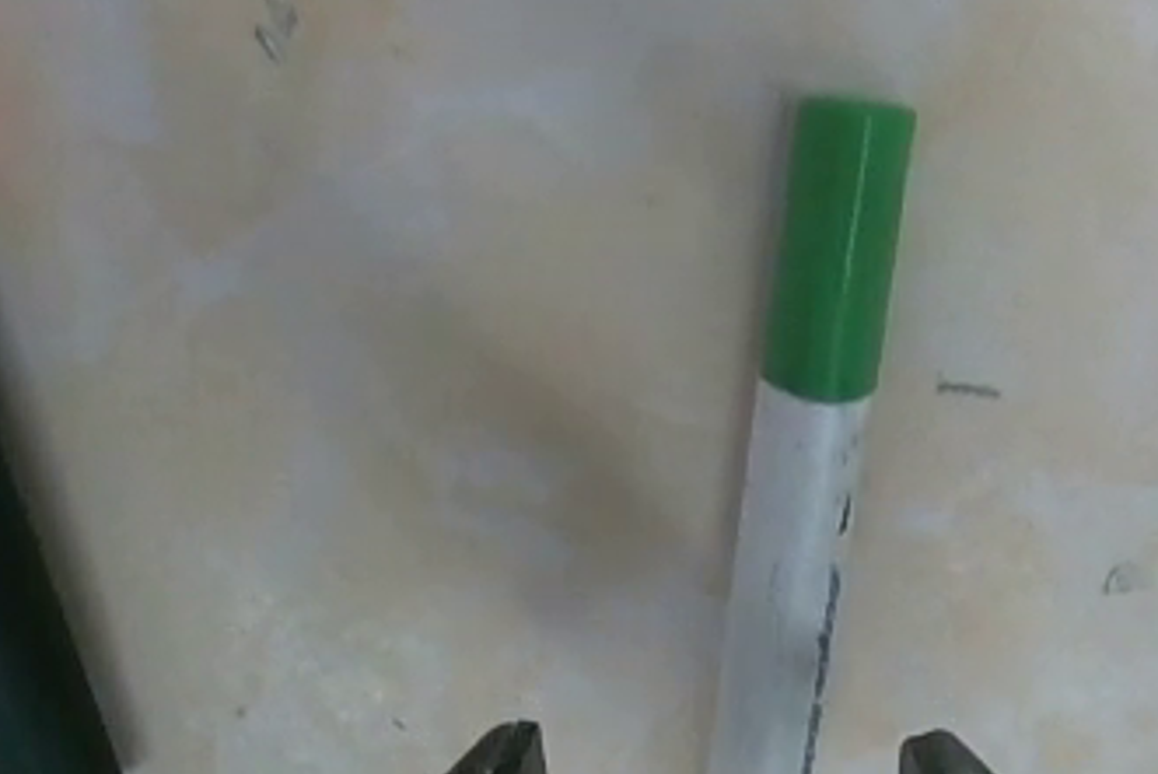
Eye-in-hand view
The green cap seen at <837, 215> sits 139 mm from the camera.
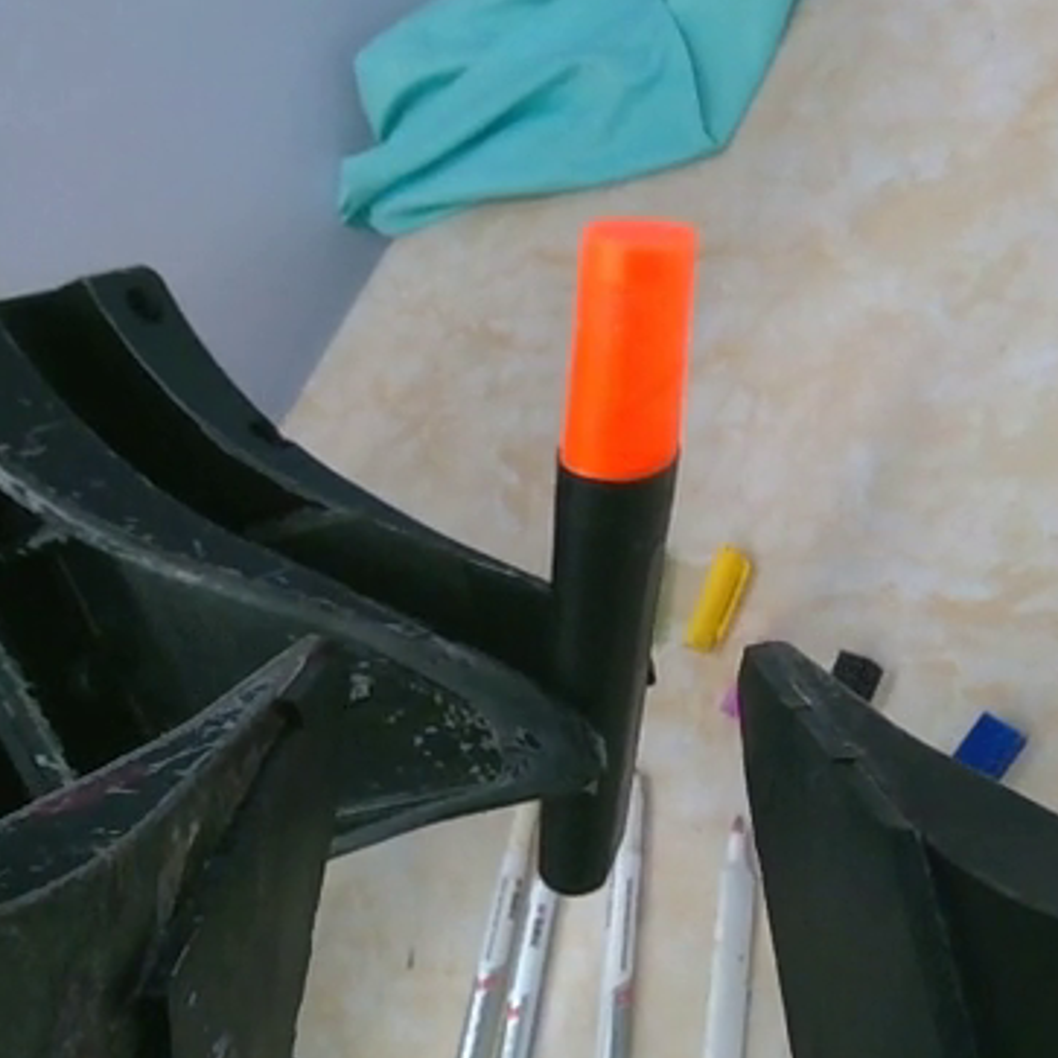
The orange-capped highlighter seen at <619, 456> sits 155 mm from the camera.
